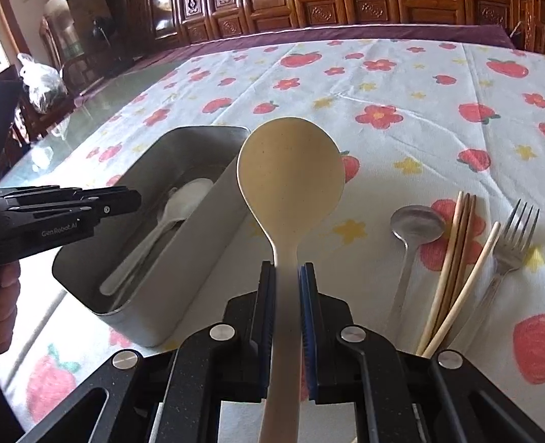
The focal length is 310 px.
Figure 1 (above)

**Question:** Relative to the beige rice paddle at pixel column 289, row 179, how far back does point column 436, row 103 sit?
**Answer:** About 18.1cm.

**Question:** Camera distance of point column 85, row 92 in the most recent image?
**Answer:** About 137.8cm.

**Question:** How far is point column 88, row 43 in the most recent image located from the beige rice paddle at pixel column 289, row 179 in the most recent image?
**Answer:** About 203.0cm.

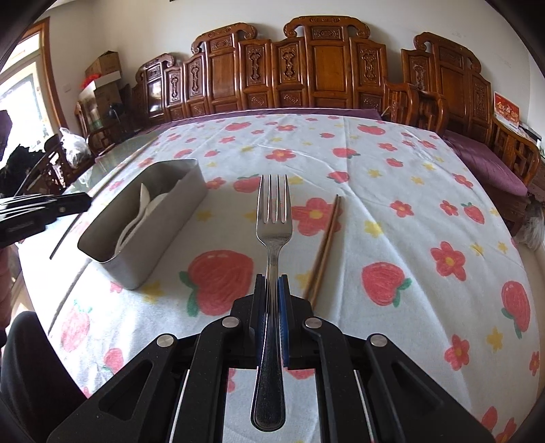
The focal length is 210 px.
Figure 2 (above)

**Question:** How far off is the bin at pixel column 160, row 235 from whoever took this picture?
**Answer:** About 22.7cm.

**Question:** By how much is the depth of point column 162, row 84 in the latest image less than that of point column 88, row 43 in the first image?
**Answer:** 19.7cm.

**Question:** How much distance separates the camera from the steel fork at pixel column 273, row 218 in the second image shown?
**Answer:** About 16.1cm.

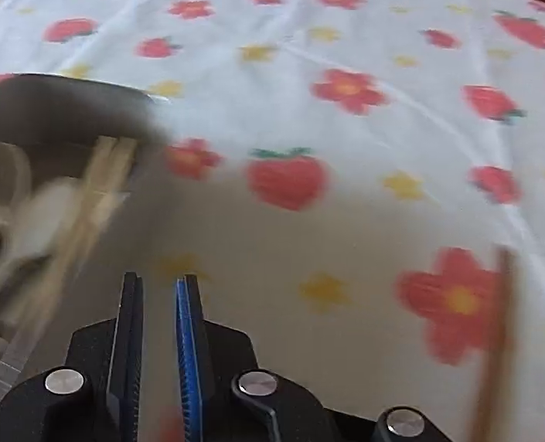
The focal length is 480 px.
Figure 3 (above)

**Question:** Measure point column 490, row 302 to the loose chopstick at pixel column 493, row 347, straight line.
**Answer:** About 2.7cm.

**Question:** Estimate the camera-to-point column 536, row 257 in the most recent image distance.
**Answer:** About 25.9cm.

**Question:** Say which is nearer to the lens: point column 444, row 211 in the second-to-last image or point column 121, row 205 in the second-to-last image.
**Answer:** Point column 444, row 211 in the second-to-last image.

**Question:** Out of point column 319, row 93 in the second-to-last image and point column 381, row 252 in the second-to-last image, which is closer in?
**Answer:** Point column 381, row 252 in the second-to-last image.

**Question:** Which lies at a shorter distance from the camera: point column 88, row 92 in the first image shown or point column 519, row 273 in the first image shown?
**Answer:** Point column 519, row 273 in the first image shown.

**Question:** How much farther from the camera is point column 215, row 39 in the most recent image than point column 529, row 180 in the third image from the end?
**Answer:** 17.1cm.

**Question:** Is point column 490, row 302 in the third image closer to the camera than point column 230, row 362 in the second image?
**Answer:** No.

